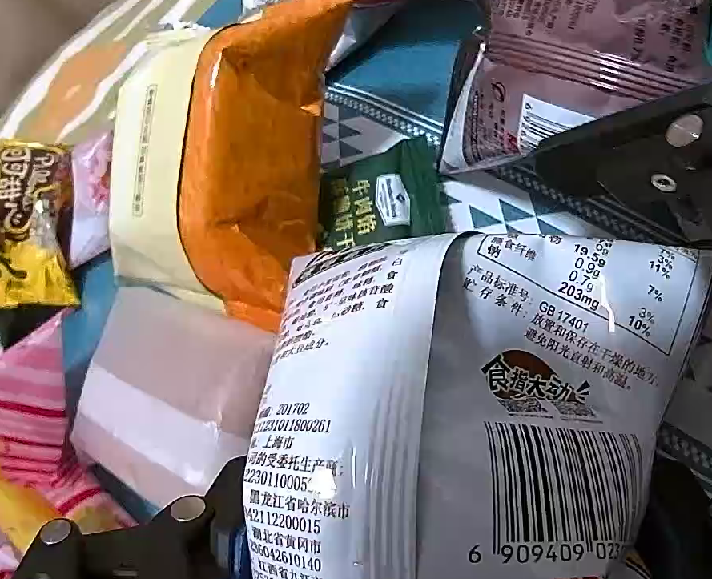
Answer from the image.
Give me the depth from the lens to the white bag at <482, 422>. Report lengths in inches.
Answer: I'd estimate 2.9 inches.
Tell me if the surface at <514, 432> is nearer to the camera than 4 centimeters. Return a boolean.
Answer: False
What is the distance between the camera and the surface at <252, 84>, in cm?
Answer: The camera is 13.7 centimeters from the surface at <252, 84>.
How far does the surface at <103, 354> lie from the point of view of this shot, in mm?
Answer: Depth: 153 millimeters.
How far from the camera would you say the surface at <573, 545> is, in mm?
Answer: It's roughly 64 millimeters from the lens.
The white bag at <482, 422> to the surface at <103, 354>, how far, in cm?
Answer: 13.3 centimeters
